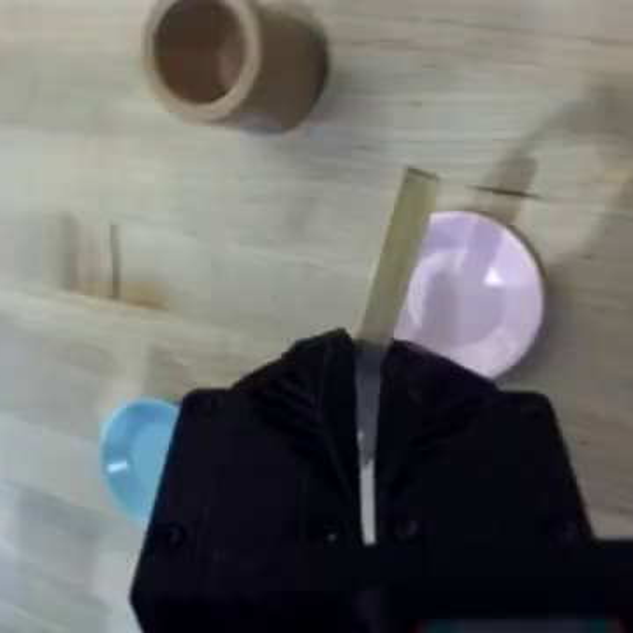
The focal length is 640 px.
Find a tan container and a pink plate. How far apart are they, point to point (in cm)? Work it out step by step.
Tan container: at (213, 72), depth ~ 29.7 cm
Pink plate: at (470, 319), depth ~ 29.5 cm
Offset in the image plane ~ 16.4 cm
Depth offset = 29.7 - 29.5 = 0.2 cm
Total distance = sqrt(offset in the image plane**2 + depth offset**2) = sqrt(16.4**2 + 0.2**2) = 16.4 cm
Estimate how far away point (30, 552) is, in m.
0.42
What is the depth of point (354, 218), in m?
0.31
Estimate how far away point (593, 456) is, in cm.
29.1
